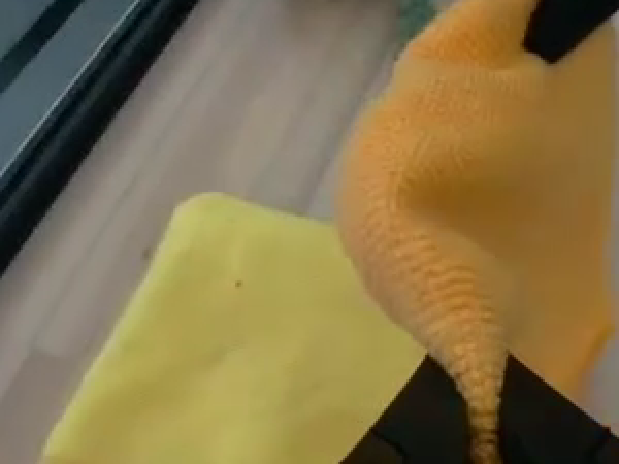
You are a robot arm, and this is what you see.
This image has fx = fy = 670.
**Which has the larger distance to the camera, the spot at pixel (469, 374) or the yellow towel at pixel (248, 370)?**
the yellow towel at pixel (248, 370)

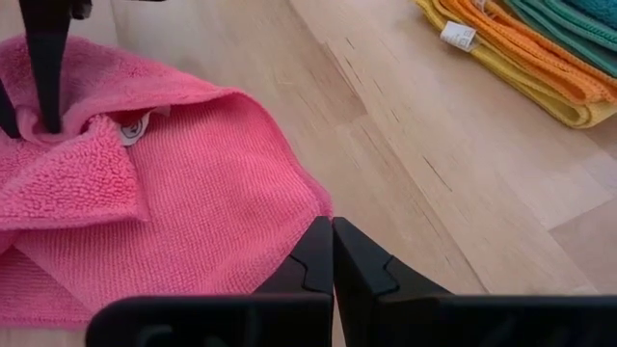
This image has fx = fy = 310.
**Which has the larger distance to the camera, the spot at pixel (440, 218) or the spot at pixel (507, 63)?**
the spot at pixel (507, 63)

